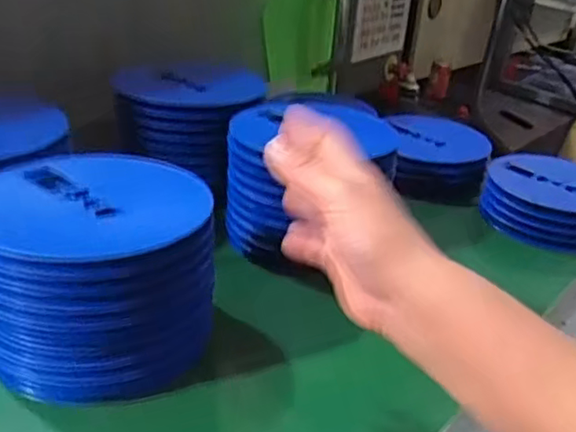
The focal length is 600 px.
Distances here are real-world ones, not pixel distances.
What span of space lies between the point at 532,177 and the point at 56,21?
2.327ft

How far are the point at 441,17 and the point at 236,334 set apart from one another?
1880 mm

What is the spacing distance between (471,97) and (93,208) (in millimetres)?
1901

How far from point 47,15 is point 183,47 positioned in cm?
20.7

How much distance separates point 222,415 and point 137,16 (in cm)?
73.3

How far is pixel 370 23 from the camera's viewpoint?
4.830 ft

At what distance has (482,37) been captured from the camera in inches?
91.60

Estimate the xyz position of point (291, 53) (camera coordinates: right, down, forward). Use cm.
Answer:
(1.6, -30.2, 126.7)

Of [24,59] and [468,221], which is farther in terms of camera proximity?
[24,59]

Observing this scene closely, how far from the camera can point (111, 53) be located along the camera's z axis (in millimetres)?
1019

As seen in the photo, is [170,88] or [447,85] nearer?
[170,88]

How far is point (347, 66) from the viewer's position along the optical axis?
145.9cm

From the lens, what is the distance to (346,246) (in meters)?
0.325

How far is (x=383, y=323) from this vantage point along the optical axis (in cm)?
31.7

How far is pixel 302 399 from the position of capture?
48.2cm

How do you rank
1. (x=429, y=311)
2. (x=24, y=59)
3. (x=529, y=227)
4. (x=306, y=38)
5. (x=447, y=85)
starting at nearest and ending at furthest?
(x=429, y=311), (x=529, y=227), (x=24, y=59), (x=306, y=38), (x=447, y=85)

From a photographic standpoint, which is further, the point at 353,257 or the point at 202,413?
the point at 202,413

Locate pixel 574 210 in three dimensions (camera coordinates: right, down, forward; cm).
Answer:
(35.2, -0.4, 71.6)

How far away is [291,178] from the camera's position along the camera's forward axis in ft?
1.118

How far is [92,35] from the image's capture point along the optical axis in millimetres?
996

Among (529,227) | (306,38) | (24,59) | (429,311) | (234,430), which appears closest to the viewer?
(429,311)

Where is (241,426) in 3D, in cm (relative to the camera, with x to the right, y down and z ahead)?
(-3.8, 17.7, 48.3)

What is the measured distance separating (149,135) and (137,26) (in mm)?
407
